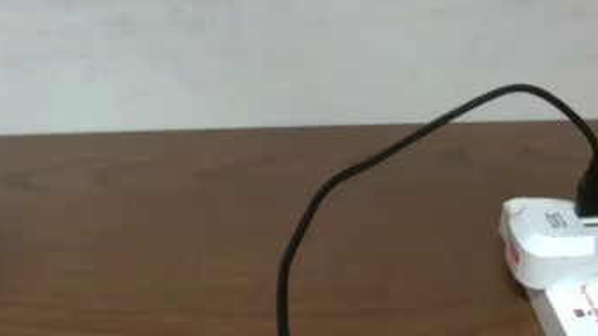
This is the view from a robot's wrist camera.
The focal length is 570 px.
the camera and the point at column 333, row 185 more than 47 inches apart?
No
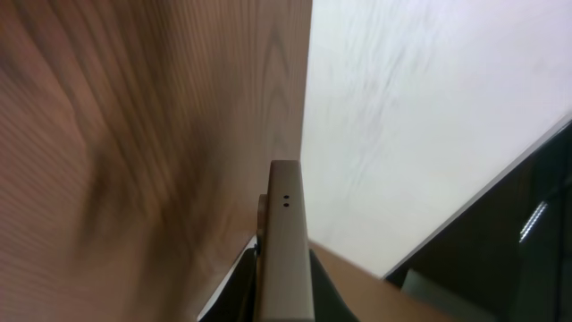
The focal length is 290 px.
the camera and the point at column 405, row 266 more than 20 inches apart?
Yes
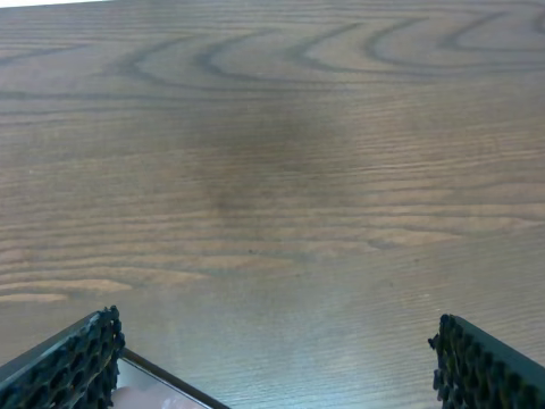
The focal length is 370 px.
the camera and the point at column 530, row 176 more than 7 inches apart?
Yes
